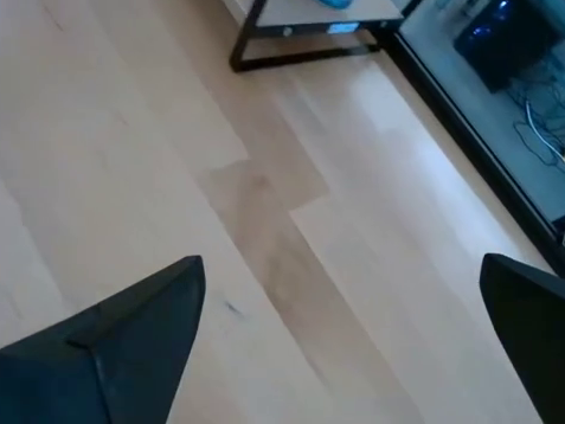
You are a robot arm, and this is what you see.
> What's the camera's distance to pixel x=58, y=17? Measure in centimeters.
Around 26.3 centimeters.
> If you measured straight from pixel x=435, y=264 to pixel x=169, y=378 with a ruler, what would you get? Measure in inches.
Around 10.5 inches.
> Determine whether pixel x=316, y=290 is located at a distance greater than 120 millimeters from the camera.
Yes.
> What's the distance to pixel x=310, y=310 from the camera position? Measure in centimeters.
Around 24.3 centimeters.
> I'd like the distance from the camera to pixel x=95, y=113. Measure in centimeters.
Around 24.2 centimeters.
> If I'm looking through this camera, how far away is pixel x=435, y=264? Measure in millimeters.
Around 308 millimeters.
